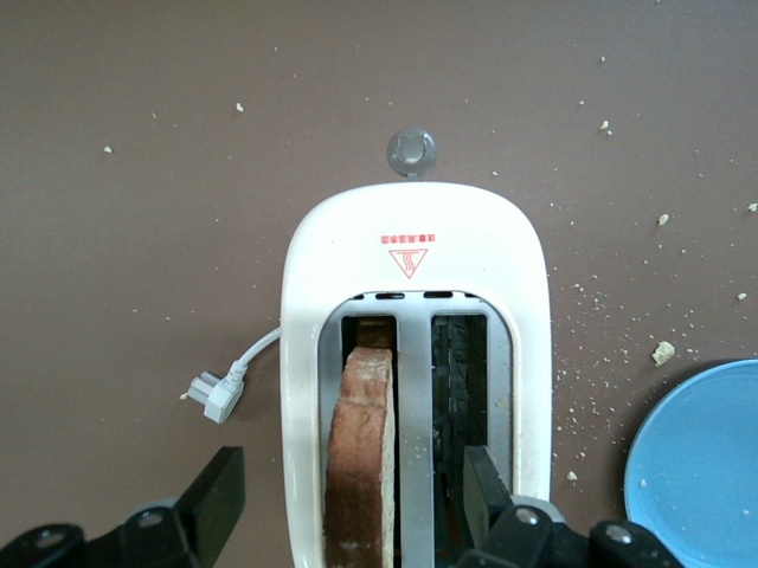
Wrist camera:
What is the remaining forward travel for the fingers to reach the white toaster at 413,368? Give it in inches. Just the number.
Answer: 2.1
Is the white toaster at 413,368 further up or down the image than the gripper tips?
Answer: up
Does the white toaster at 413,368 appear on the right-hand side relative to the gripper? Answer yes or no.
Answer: yes
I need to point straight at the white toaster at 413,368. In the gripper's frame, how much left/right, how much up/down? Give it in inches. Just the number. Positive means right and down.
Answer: 1.0, -0.8
